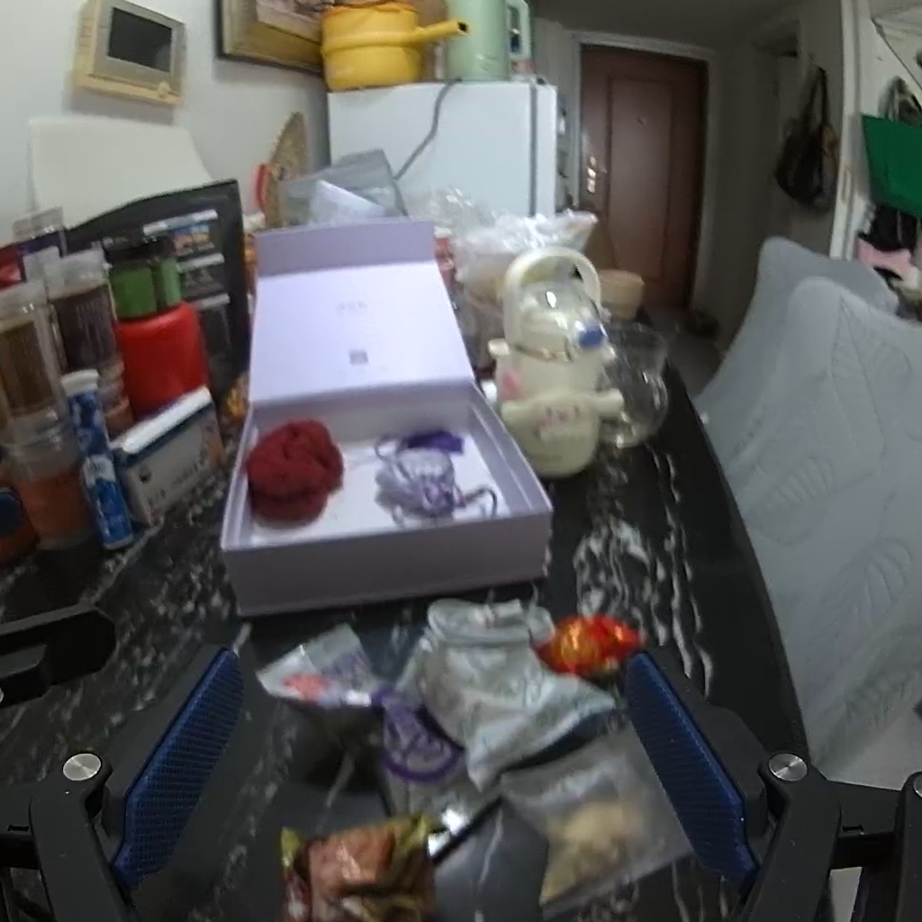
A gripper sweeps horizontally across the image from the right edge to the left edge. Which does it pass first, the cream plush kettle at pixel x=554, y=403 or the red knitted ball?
the cream plush kettle

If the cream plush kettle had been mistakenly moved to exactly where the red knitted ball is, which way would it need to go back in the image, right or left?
right

